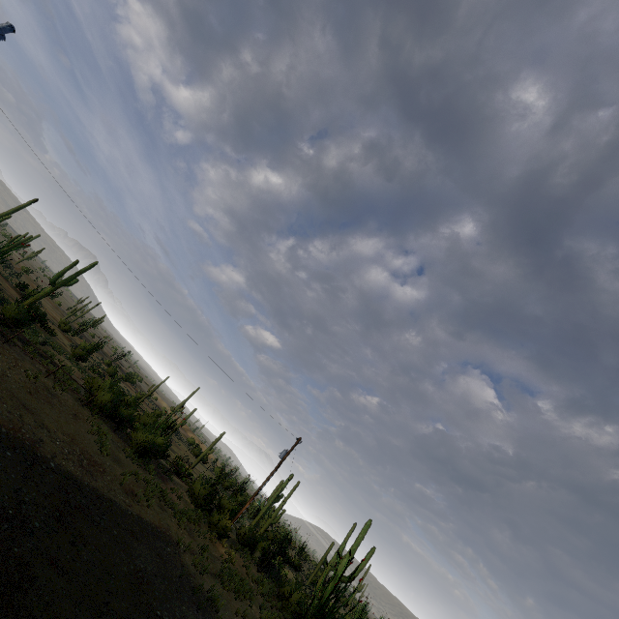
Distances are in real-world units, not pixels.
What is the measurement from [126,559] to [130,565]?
196 millimetres

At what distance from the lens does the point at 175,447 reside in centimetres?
4862

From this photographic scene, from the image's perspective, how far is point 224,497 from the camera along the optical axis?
78.7ft

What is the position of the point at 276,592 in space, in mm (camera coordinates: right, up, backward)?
(-2239, -18981, -20766)

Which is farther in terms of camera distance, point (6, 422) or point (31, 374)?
point (31, 374)

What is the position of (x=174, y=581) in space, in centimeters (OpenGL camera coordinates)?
(-465, -937, -1066)

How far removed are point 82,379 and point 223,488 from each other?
4100 centimetres

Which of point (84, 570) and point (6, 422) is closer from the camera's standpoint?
point (84, 570)

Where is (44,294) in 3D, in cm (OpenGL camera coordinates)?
(-2445, 138, -2850)

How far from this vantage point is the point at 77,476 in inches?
419

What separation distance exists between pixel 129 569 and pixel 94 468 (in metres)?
5.50

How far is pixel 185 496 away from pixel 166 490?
4.45m

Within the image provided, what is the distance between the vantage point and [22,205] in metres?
44.6

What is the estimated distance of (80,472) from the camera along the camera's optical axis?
1106 cm

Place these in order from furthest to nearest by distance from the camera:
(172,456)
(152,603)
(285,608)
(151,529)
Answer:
(172,456) > (285,608) > (151,529) > (152,603)

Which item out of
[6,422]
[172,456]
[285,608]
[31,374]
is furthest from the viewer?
[172,456]

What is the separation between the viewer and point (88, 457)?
511 inches

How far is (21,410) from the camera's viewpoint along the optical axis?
1084cm

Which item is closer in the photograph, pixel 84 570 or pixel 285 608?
pixel 84 570

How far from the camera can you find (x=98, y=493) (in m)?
10.9

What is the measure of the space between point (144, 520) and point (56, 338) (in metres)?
37.6

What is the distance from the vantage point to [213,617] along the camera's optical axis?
36.2 ft

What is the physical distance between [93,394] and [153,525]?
9.25 metres
